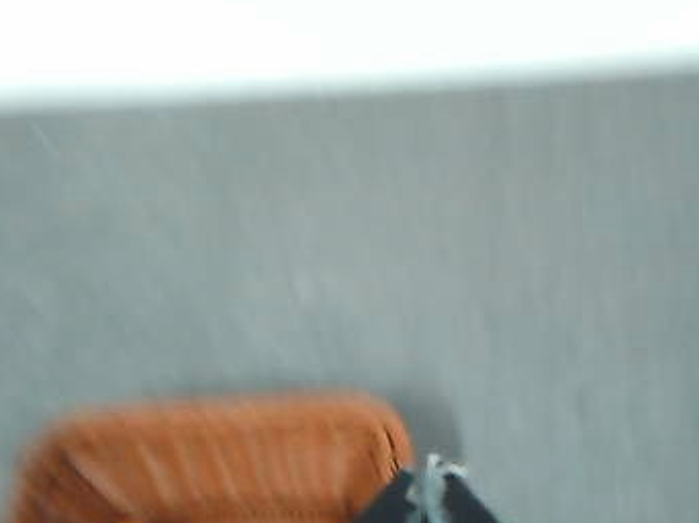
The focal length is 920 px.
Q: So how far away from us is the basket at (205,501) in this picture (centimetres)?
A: approximately 48.6cm
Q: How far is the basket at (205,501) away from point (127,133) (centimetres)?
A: approximately 30.3cm
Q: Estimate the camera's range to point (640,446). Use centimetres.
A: approximately 47.6cm
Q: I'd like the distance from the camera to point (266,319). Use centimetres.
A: approximately 56.4cm
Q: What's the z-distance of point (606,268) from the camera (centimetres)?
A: approximately 55.1cm
